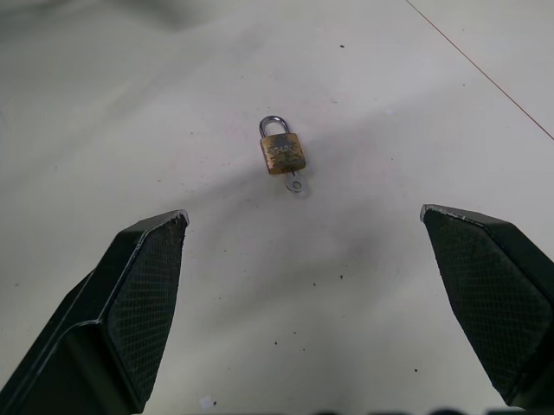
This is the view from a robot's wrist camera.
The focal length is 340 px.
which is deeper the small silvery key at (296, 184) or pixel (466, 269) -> the small silvery key at (296, 184)
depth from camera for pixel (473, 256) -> 77 mm
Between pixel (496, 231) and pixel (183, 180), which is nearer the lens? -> pixel (496, 231)
